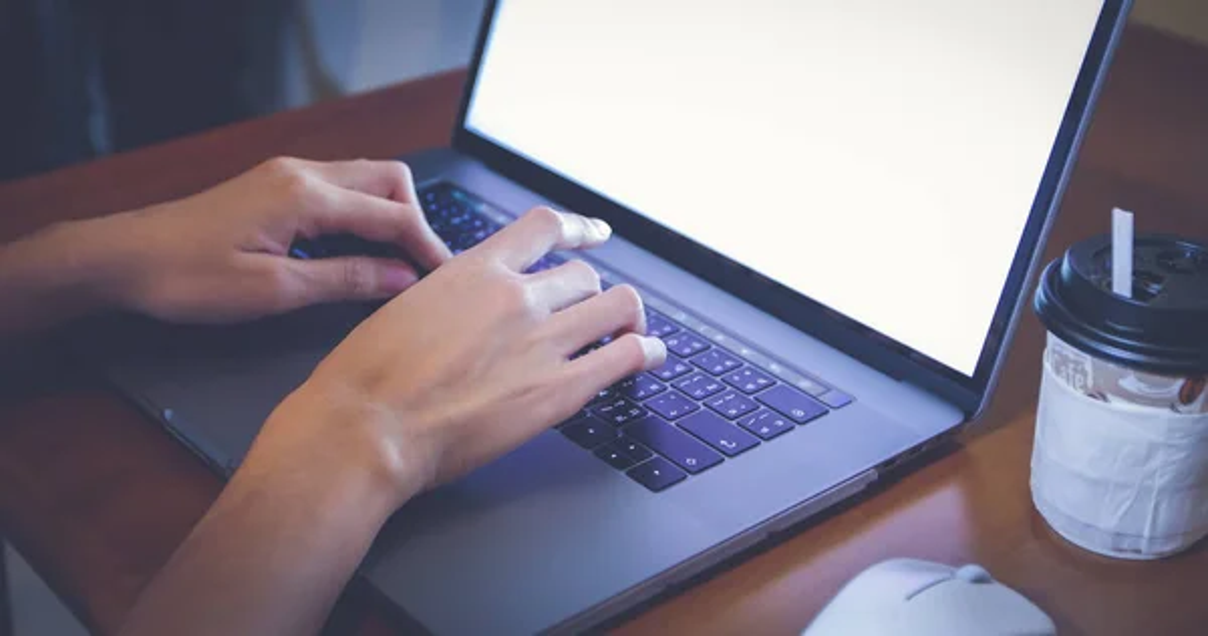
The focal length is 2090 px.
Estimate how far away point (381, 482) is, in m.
0.789
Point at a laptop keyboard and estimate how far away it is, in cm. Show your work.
Location: (655, 401)
Edges: (296, 244), (772, 441)
Span in pixels = √((772 − 296)² + (441 − 244)²) = 515 px
True span ≈ 21.5 cm
Distance = focal length × true span ÷ span in pixels = 2090 × 21.5 ÷ 515 = 87.3 cm
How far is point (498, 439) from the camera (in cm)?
82.1
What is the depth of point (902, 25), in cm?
88.7
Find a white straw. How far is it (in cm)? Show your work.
Location: (1122, 252)
Edges: (1122, 210), (1122, 294)
Span in pixels = 294 − 210 = 84 px
True span ≈ 3.2 cm
Distance = focal length × true span ÷ span in pixels = 2090 × 3.2 ÷ 84 = 79.6 cm
